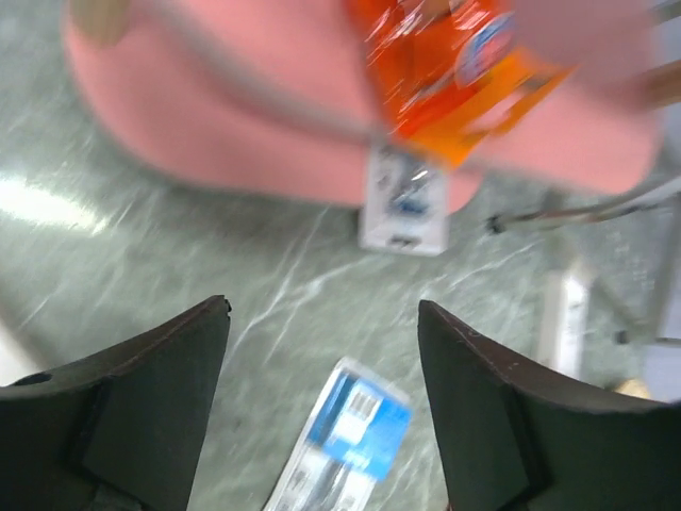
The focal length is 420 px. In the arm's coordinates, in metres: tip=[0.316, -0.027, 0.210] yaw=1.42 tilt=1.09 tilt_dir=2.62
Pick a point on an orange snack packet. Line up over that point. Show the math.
Orange snack packet: pixel (445, 59)
Spot straight below the gripper: (180, 300)
Offset right in the image ~ 0.029 m
Offset up in the image ~ 0.088 m
Image right, in the arm's axes = (cos(yaw), sin(yaw)) = (cos(1.42), sin(1.42)) = (0.150, 0.989)
Image up, in the arm's axes = (-sin(yaw), cos(yaw)) = (-0.989, 0.150)
Move = offset right * image right + offset up * image up = 0.029 * (0.150, 0.989) + 0.088 * (-0.989, 0.150) = (-0.083, 0.042) m
Target = tip + move = (0.316, -0.027) + (-0.083, 0.042) = (0.233, 0.015) m
Distance to move = sqrt((-0.083)**2 + 0.042**2) = 0.093 m
Lined up before the move (within 0.02 m)? 0.093 >= 0.02, so no
